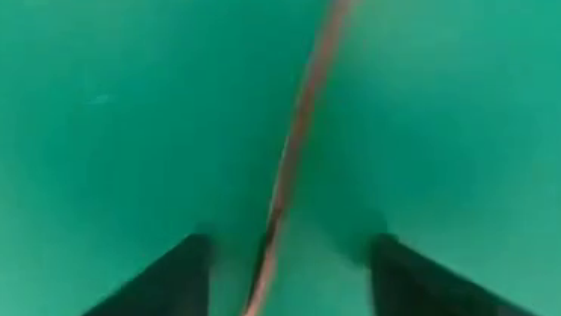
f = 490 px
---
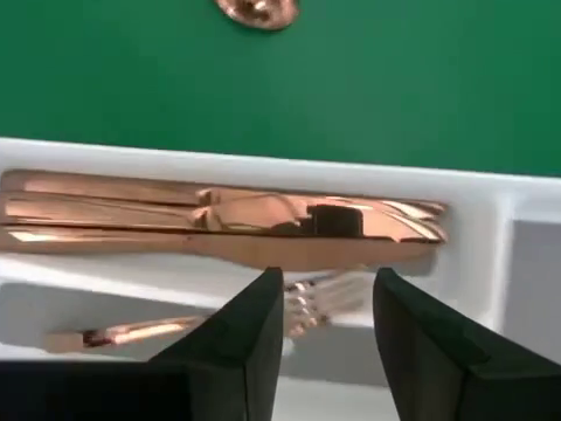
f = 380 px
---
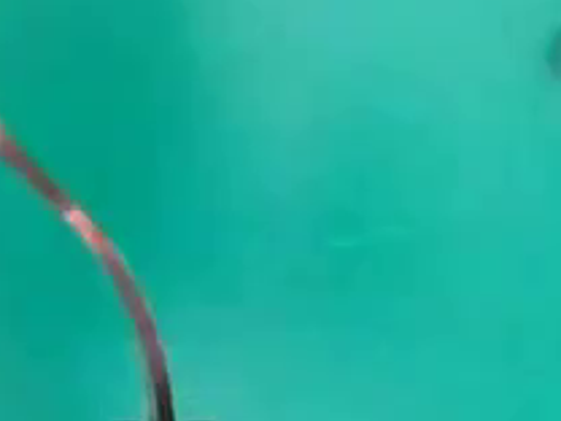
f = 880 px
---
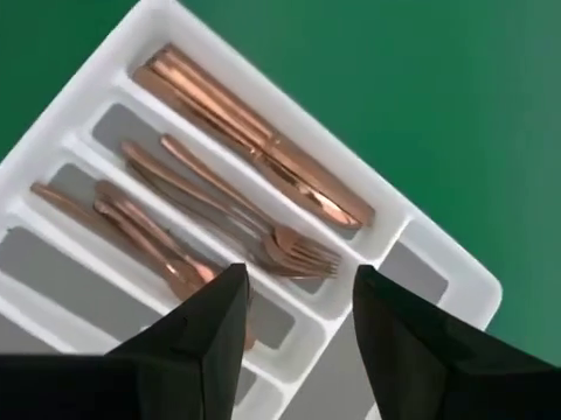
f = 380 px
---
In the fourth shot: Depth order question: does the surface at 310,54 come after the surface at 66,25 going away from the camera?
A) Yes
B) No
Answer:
A)
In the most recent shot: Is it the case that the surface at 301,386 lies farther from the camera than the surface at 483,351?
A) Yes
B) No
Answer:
A)
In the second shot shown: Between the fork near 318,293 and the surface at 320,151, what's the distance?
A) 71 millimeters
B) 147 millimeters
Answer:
A)
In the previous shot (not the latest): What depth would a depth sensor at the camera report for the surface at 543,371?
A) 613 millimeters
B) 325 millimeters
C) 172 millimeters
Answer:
C)
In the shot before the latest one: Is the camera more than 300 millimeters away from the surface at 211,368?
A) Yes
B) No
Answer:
B)
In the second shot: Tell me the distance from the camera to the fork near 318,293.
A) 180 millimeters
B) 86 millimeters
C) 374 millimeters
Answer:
A)
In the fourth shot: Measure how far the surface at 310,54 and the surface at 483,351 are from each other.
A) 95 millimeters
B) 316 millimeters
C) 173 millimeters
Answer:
B)
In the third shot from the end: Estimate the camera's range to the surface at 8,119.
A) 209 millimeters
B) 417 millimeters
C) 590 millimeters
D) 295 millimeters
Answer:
A)
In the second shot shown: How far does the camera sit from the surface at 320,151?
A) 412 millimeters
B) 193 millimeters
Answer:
B)
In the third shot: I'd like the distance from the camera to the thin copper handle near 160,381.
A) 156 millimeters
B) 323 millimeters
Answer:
A)
